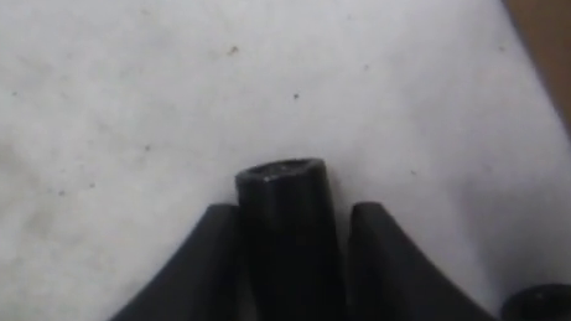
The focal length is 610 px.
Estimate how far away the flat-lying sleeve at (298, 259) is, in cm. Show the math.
True span ≈ 1.8 cm
Edges: (246, 269), (340, 252)
Span in pixels = sqrt((340 - 246)^2 + (269 - 252)^2) = 96 px
Distance from the camera = focal length * true span / span in pixels = 610 * 1.8 / 96 = 11.4 cm
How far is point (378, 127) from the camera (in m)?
0.128
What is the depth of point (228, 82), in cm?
12.5
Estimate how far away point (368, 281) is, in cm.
10.0
